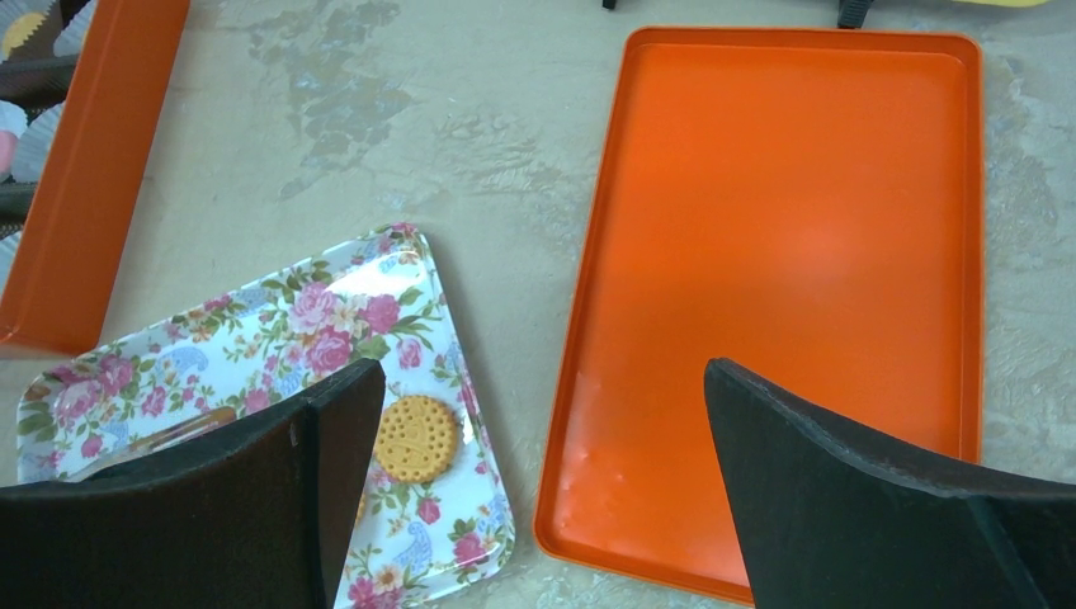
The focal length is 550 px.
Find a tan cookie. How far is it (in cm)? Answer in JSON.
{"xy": [416, 434], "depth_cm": 30.3}
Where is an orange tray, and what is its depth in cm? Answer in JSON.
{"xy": [782, 256], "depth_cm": 30.6}
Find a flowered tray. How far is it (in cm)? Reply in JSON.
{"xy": [353, 305], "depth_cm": 34.5}
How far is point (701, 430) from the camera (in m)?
0.289
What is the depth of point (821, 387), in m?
0.284
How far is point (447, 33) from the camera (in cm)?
39.5
